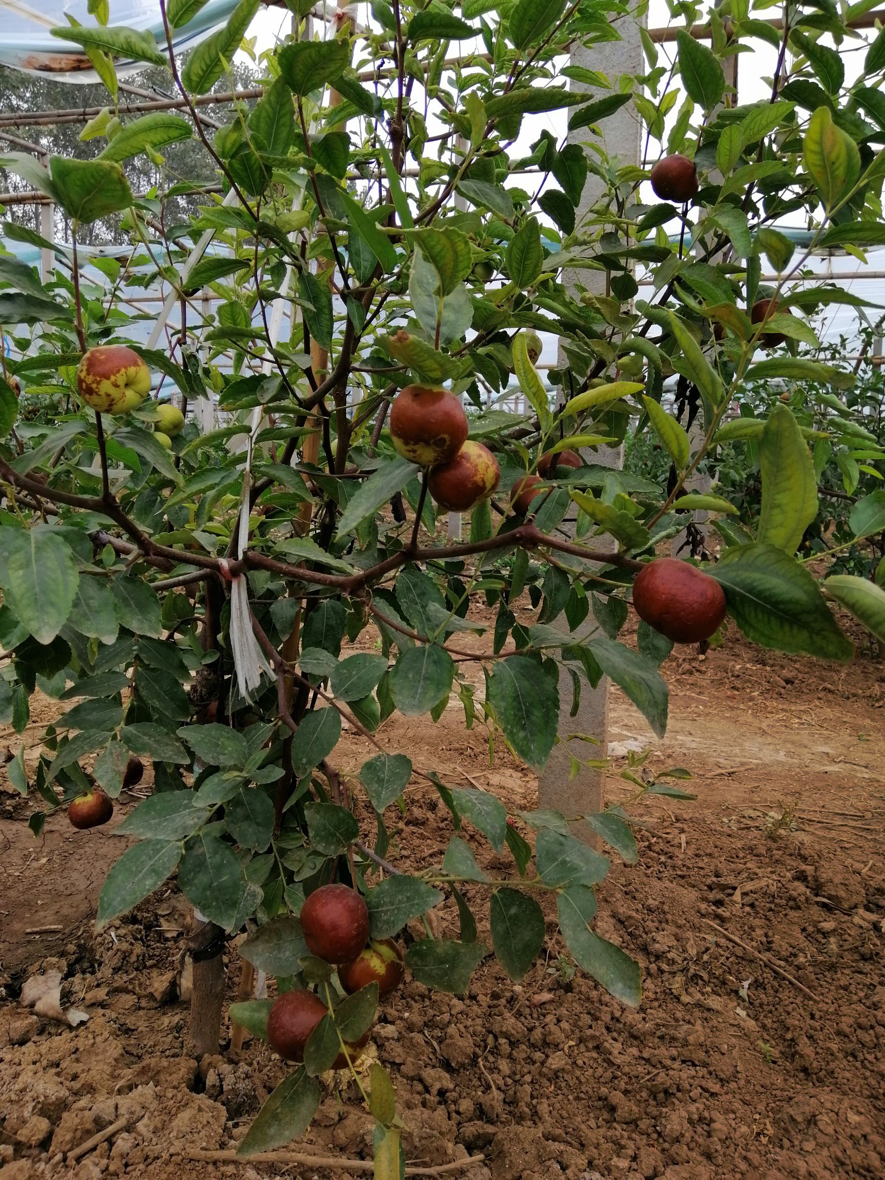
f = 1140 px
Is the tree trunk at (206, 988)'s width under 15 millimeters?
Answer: No.
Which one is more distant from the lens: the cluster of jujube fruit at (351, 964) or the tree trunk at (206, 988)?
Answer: tree trunk
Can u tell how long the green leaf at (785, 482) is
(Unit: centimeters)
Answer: 6.4
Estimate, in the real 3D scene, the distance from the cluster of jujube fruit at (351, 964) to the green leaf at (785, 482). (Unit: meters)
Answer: 0.355
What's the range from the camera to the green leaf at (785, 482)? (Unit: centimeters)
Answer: 49.2
